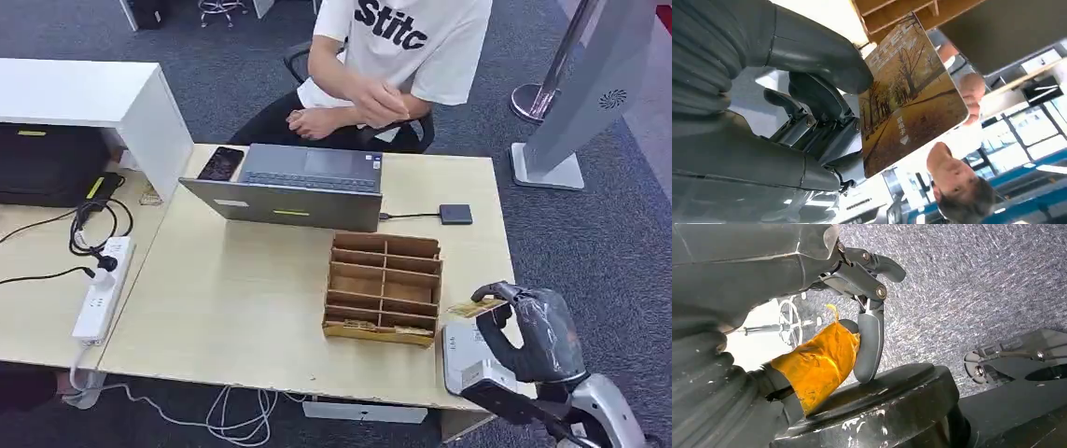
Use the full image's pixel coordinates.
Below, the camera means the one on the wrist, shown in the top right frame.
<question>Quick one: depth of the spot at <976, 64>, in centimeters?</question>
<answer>The camera is 29.9 cm from the spot at <976, 64>.</answer>
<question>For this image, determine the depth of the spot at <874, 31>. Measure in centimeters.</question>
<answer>Depth: 27.8 cm.</answer>
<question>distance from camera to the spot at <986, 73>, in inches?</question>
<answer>I'd estimate 11.4 in.</answer>
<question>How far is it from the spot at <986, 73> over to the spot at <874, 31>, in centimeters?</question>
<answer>Straight line: 17.2 cm.</answer>
